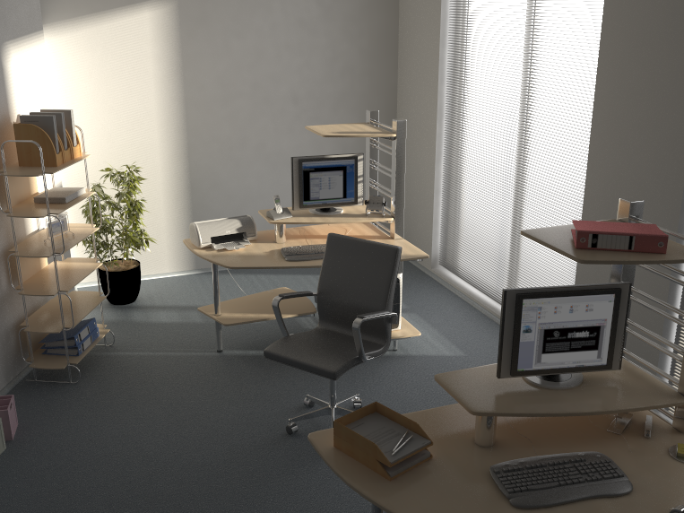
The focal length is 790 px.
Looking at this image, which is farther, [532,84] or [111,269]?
[111,269]

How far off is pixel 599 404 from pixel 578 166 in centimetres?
239

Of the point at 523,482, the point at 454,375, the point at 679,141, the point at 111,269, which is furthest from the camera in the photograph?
the point at 111,269

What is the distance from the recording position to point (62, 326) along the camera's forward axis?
4.99m

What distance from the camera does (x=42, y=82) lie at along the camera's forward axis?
541 centimetres

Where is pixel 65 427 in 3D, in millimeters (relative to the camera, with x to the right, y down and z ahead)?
(-1604, 992, 4597)

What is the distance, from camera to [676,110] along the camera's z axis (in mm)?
4140

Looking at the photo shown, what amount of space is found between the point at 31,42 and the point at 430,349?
338 centimetres

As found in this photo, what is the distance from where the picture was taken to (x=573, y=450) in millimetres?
3021

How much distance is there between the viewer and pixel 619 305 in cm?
311

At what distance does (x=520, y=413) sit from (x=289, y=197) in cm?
456

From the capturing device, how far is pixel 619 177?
4.61 meters

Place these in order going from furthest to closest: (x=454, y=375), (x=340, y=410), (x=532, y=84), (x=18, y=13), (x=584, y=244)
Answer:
(x=532, y=84) > (x=18, y=13) > (x=340, y=410) > (x=454, y=375) > (x=584, y=244)

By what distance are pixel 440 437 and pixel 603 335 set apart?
76cm

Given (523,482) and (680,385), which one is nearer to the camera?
(523,482)

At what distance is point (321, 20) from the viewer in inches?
270

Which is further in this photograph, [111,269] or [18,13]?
[111,269]

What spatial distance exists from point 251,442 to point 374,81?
3.90 metres

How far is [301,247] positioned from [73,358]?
1.65 metres

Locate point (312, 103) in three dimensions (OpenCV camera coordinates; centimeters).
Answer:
(-26, -135, 706)

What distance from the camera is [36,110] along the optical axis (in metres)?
5.33

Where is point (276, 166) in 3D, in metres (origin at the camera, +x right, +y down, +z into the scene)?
(-0.58, -0.80, 7.12)

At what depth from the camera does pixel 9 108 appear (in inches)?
196
